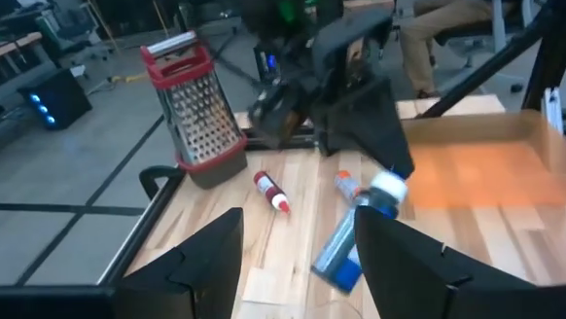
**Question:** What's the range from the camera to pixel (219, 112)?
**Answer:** The range from the camera to pixel (219, 112) is 0.637 m.

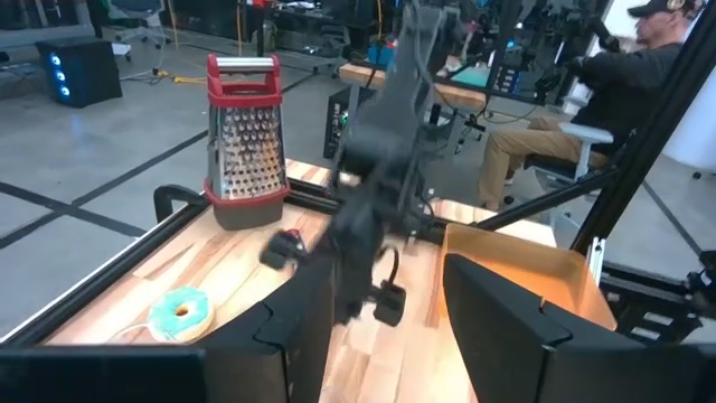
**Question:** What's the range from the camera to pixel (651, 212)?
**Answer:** The range from the camera to pixel (651, 212) is 2.851 m.

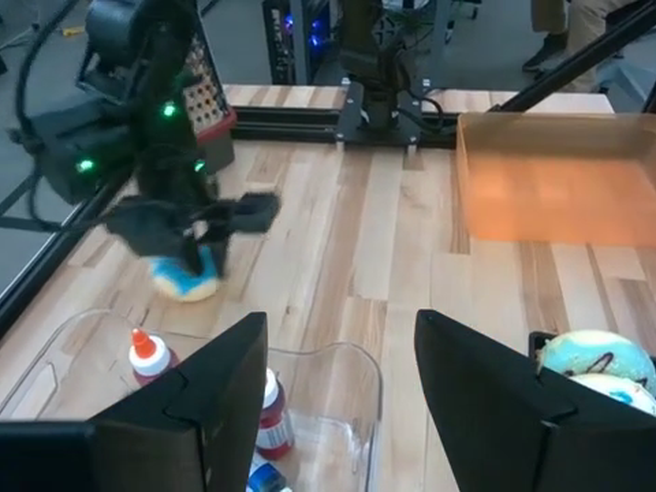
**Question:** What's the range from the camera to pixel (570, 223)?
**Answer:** The range from the camera to pixel (570, 223) is 0.508 m.

